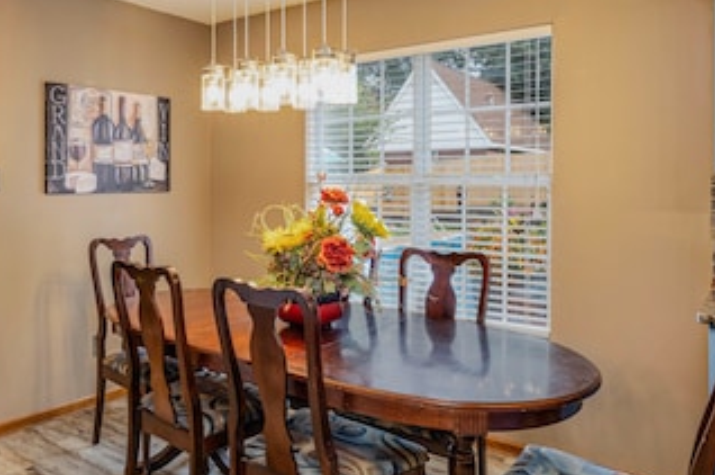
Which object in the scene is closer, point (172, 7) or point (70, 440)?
point (70, 440)

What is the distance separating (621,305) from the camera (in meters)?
3.18

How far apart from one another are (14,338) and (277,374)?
80.8 inches

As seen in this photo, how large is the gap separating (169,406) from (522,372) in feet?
4.05

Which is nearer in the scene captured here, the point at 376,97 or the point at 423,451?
the point at 423,451

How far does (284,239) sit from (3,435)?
1984mm

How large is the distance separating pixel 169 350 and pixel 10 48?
73.1 inches

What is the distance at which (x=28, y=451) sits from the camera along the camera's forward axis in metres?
3.04

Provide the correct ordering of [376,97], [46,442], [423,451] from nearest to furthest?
[423,451], [46,442], [376,97]

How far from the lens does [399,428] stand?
2.68 meters

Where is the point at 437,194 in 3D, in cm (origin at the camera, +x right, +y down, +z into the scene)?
(40, -24, 367)

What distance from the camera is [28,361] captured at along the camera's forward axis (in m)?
3.32

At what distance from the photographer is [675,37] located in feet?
9.80

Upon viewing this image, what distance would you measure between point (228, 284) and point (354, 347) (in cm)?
58

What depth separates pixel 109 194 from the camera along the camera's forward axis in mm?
3706

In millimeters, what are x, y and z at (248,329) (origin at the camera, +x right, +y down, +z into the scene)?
(-406, 331, 2373)

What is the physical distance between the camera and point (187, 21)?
420cm

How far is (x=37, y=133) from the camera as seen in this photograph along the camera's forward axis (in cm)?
327

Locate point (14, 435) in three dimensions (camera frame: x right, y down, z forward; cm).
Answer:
(-178, 104, 321)

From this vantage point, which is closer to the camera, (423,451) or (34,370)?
(423,451)

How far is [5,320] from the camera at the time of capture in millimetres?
3191

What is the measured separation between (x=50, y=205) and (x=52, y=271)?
367 millimetres

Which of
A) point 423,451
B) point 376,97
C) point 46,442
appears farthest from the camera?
point 376,97
